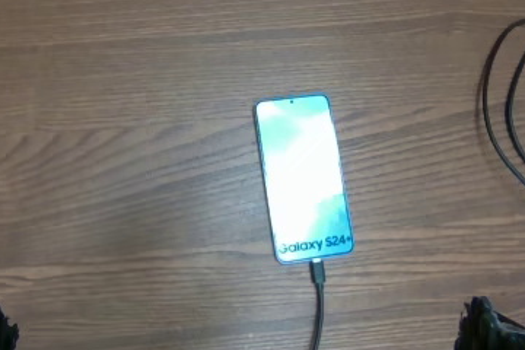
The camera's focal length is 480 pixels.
How much space is there between your fingertips and the charger at [318, 274] (centimetres)? No need to be exact. Answer in JSON.
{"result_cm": 36}
